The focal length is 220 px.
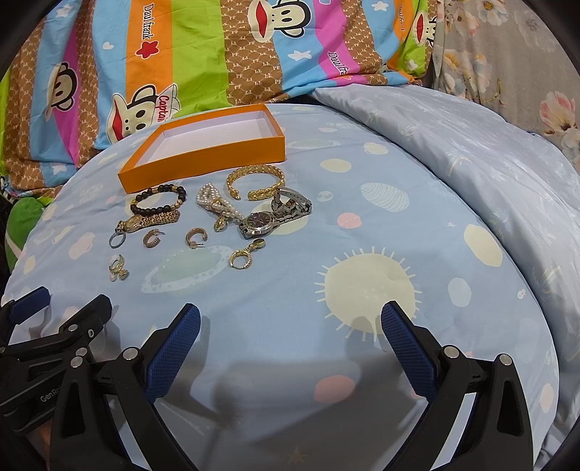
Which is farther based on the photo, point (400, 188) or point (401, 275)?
point (400, 188)

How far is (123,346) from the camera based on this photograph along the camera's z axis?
107 mm

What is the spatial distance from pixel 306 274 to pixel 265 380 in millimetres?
72

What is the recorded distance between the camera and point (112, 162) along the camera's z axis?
0.306m

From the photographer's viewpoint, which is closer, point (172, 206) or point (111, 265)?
point (111, 265)

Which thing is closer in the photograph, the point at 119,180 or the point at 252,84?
the point at 119,180

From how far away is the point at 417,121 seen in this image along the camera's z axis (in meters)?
0.303

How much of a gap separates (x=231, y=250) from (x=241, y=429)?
12.0cm

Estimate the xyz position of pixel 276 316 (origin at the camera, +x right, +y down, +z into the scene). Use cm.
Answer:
(-0.9, 4.2, 12.7)

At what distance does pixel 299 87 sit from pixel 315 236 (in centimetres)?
49.0

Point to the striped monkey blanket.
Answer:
(203, 54)

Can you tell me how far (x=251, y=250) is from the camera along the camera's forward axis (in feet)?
0.524

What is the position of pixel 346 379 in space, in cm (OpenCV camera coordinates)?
(2.9, 7.1, 10.0)

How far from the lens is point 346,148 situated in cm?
27.5

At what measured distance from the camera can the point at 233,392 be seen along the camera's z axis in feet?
0.315

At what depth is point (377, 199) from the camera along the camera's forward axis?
0.197m

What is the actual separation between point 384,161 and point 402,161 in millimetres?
26

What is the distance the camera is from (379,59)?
507mm
